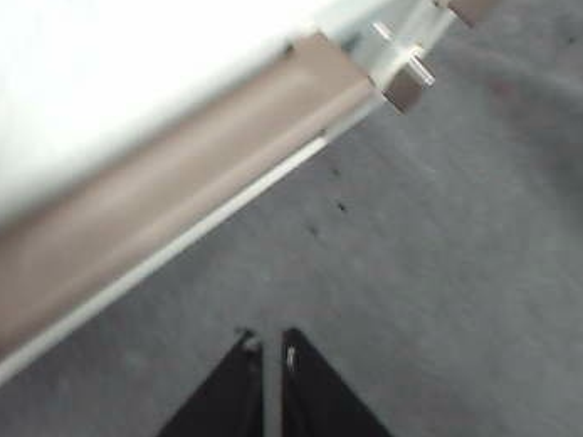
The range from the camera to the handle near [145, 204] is 0.19 meters.
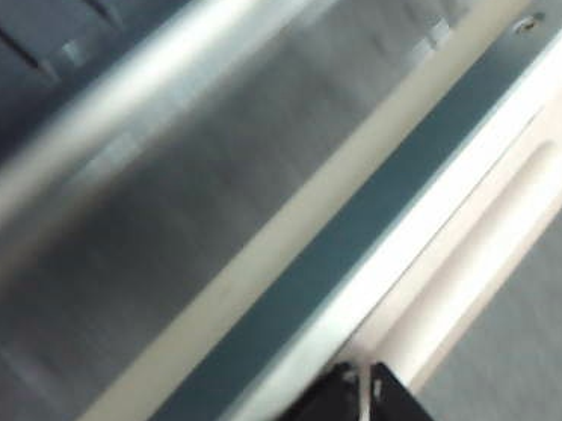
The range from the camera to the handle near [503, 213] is 0.13 meters.
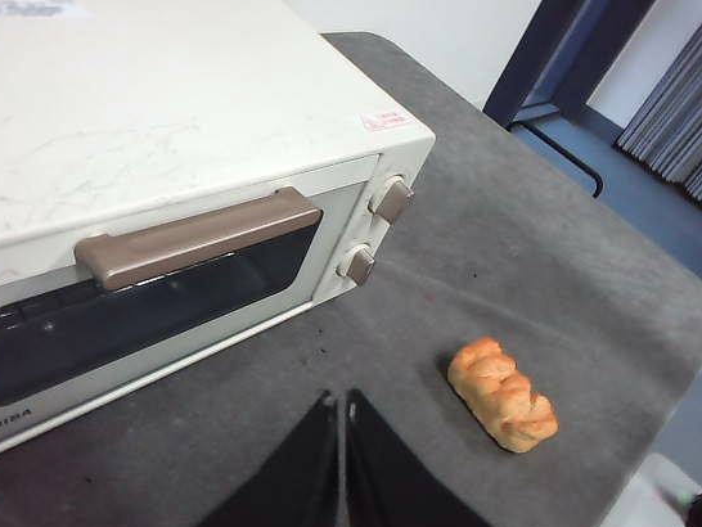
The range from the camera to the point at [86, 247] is 0.26 meters.
